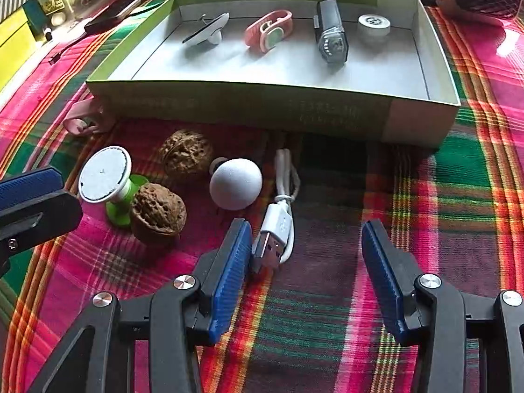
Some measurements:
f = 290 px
<question>which is nearer, the pink clip seen at (271, 29) or the small white disc seen at (107, 170)</question>
<answer>small white disc</answer>
<question>Is the white ball more than 4.3 centimeters in width? Reply YES or NO.</question>
<answer>NO</answer>
<question>Estimate the true distance between the pink clip seen at (271, 29) and the white ball seen at (237, 179). [centimeters] Digits only.</question>
<answer>14.3</answer>
